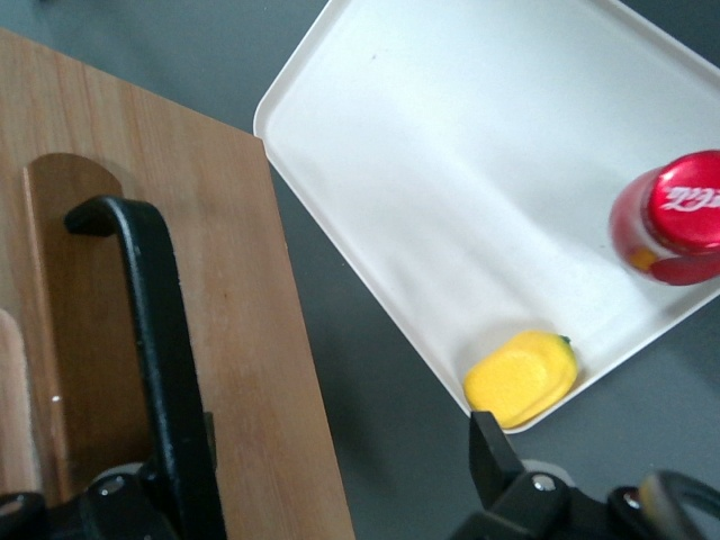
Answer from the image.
<question>Verify: the spot at [282, 356] has smaller depth from the camera than the spot at [637, 287].
A: No
B: Yes</question>
<answer>B</answer>
<question>Verify: the spot at [47, 516] has smaller depth from the camera than the red-capped bottle at pixel [681, 218].
A: No
B: Yes</question>
<answer>B</answer>
<question>Verify: the cream tray at pixel [451, 169] has smaller depth from the camera than the spot at [695, 68].
A: No
B: Yes</question>
<answer>A</answer>
<question>Verify: the spot at [368, 222] has smaller depth from the camera than the spot at [629, 246].
A: No
B: Yes</question>
<answer>A</answer>
<question>How far into the scene is the spot at [640, 425], counting from the camera?
A: 42 centimetres
B: 28 centimetres</question>
<answer>B</answer>
